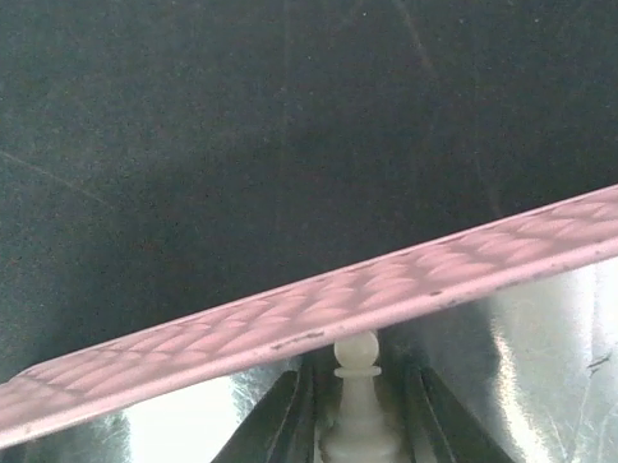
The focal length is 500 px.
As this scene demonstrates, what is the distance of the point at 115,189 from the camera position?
0.106 m

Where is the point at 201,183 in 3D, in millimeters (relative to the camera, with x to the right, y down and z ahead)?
(-22, -10, 103)

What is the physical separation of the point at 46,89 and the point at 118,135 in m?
0.018

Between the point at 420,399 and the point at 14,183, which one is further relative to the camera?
the point at 14,183

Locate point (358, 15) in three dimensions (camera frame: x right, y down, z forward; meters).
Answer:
(0.010, -0.043, 0.098)

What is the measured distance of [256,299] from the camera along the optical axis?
101 millimetres

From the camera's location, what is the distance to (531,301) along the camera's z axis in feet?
0.309

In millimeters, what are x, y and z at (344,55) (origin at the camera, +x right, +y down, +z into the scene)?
(7, -35, 99)

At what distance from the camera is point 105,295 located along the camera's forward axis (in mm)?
107

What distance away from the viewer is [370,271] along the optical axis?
0.287ft

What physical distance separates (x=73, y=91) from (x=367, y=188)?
2.52 inches

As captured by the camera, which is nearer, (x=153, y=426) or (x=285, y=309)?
(x=285, y=309)

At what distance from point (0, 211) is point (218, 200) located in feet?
0.154

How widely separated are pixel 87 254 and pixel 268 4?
6.4 cm

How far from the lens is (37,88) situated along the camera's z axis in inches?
4.20

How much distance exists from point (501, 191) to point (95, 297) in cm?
8.6

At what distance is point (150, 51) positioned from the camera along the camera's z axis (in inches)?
4.07

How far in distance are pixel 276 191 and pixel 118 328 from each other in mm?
44

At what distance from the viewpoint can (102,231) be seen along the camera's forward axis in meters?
0.106

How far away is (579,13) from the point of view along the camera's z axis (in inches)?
3.65
